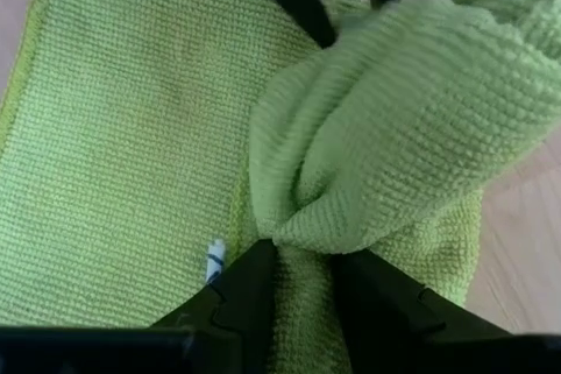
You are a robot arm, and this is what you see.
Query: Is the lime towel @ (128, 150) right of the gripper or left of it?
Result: Left
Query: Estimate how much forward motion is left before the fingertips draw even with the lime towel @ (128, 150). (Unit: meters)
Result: Around 0.021 meters
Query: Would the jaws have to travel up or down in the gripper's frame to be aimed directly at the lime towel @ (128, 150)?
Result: Up
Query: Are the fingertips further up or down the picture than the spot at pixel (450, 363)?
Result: Up
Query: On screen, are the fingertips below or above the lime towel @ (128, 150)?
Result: Below
